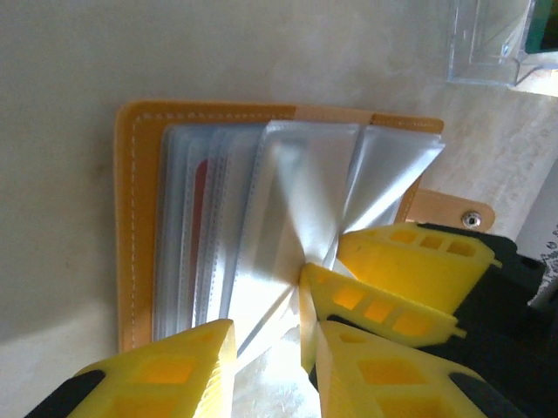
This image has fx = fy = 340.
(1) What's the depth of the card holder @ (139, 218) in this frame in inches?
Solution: 3.4 inches.
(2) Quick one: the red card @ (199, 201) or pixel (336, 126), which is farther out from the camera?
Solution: Pixel (336, 126).
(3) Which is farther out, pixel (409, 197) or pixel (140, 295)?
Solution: Pixel (409, 197).
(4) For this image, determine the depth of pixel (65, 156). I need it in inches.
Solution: 2.9 inches.
